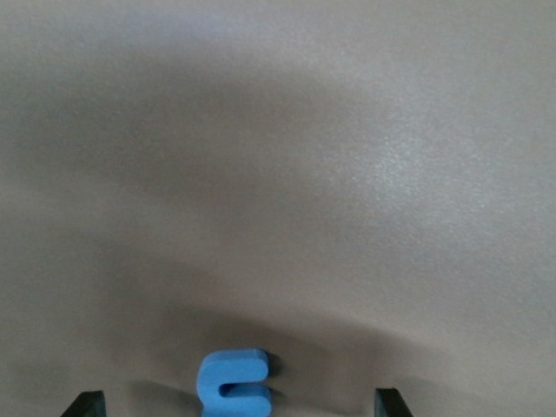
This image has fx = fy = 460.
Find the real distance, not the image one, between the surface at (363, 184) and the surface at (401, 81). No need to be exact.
About 0.03 m.

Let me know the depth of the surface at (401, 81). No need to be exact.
About 0.14 m.

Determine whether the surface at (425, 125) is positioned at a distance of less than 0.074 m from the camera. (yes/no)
No.

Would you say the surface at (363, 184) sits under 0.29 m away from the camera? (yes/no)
Yes.

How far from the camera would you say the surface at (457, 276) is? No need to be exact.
About 0.15 m.

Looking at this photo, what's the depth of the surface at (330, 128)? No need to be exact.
About 0.14 m.

